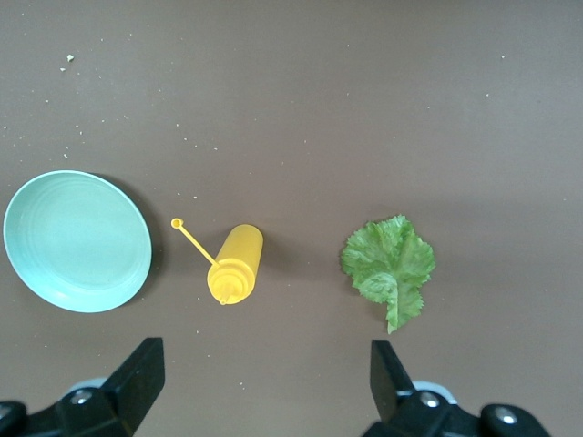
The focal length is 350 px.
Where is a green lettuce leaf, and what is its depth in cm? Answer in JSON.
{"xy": [387, 261], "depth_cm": 48.1}
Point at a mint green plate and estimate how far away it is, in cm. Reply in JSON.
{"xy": [77, 241], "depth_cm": 49.0}
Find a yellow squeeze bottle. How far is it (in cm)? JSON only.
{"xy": [231, 275], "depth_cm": 33.6}
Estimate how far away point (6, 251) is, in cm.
47.1
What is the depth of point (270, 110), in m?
0.447
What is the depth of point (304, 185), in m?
0.470
